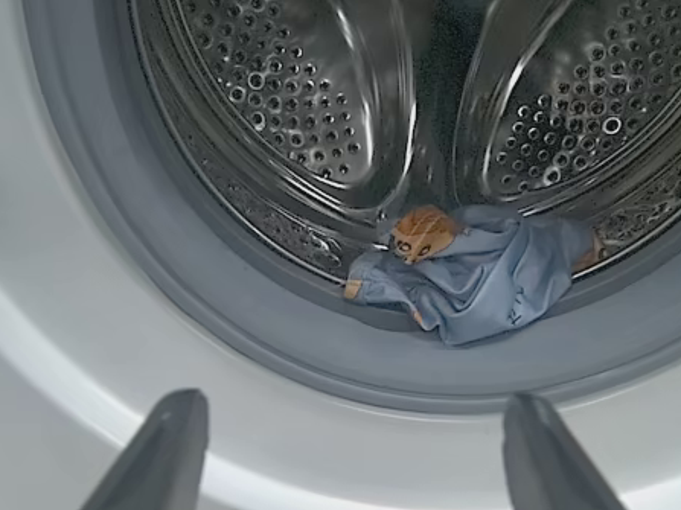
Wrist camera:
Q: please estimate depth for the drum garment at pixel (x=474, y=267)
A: ~39.5 centimetres.
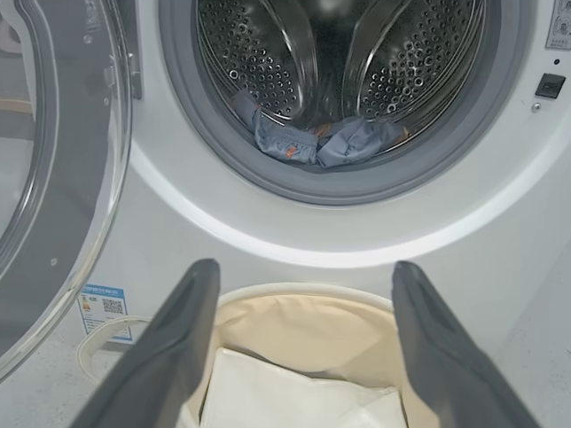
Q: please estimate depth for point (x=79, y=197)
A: ~31.2 centimetres.
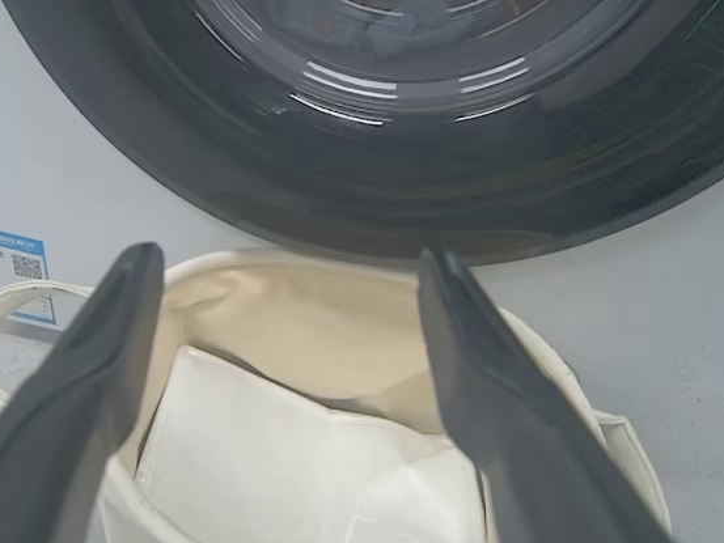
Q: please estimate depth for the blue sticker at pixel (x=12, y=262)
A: ~54.5 centimetres.
